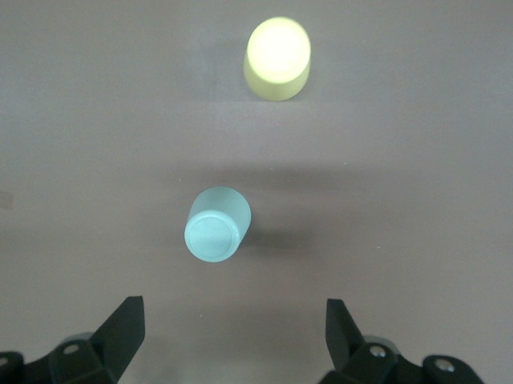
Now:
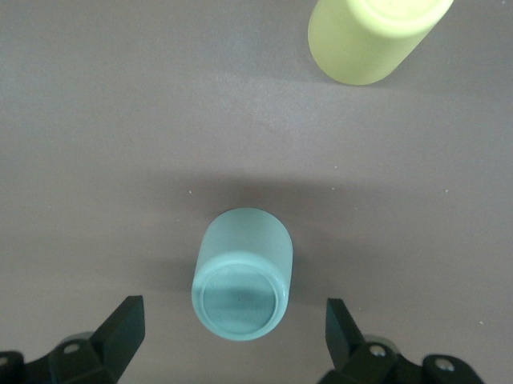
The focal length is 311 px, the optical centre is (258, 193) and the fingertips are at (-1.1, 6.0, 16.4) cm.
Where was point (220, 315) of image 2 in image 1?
[201, 247]
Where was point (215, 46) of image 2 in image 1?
[184, 84]
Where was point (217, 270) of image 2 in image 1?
[197, 221]
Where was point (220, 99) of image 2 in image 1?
[191, 118]
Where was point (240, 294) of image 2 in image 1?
[211, 234]
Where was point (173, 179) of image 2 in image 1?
[167, 172]
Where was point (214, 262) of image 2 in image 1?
[195, 217]
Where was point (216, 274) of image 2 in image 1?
[196, 223]
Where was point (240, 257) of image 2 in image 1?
[209, 213]
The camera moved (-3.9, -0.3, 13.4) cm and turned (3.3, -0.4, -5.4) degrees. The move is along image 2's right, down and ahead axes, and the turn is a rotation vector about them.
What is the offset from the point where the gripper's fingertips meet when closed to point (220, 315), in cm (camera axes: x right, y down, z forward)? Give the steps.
Same point in image 1: (201, 247)
Lens distortion: small
With the camera's turn undone = (201, 247) rotated by (-3.3, 0.4, 5.4) degrees = (197, 260)
Shift in y = 260 - 315 = -55 px
Pixels from centre = 260 - 193 = 67 px
Depth = (focal length · move down - pixels from centre · move ahead) / shift = (311 · (-0.3) - 67 · 13.4) / (-55) = (-93.3 - 897.8) / (-55) = -991.1 / (-55) = 18.0 cm
Right of the camera = (x - centre x) · depth / focal length = (220 - 258) · 18.0 / 311 = -2.2 cm
Down from the camera = (y - centre y) · depth / focal length = (315 - 193) · 18.0 / 311 = 7.1 cm
From the fingertips = (right, down, depth) - fingertips = (-2.2, 7.1, 18.0) - (-1.1, 6.0, 16.4) = (-1.1, 1.1, 1.6) cm
Between the fingers? maybe
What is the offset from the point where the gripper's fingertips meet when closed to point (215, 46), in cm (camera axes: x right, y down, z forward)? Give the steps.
Same point in image 1: (184, 84)
Lens distortion: small
With the camera's turn undone = (184, 84) rotated by (-3.3, 0.4, 5.4) degrees = (197, 98)
Shift in y = 98 - 46 = 52 px
Pixels from centre = 98 - 193 = -95 px
Depth = (focal length · move down - pixels from centre · move ahead) / shift = (311 · (-0.3) - (-95) · 13.4) / 52 = (-93.3 - (-1273)) / 52 = 1179.7 / 52 = 22.7 cm
Right of the camera = (x - centre x) · depth / focal length = (215 - 258) · 22.7 / 311 = -3.1 cm
Down from the camera = (y - centre y) · depth / focal length = (46 - 193) · 22.7 / 311 = -10.7 cm
From the fingertips = (right, down, depth) - fingertips = (-3.1, -10.7, 22.7) - (-1.1, 6.0, 16.4) = (-2.0, -16.7, 6.3) cm
Between the fingers? no
